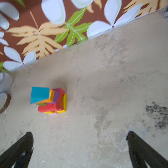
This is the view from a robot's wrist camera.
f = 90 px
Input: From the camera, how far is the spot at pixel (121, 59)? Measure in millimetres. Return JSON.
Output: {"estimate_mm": 324}
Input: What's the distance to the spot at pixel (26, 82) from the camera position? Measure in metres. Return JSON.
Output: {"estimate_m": 0.427}
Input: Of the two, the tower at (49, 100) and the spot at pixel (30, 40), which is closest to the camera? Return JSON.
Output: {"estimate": "tower at (49, 100)"}
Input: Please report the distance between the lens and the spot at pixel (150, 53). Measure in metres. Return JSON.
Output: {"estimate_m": 0.301}
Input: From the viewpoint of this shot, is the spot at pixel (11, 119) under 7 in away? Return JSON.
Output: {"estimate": false}
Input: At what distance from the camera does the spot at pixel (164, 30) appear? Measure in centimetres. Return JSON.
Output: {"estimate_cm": 32.3}
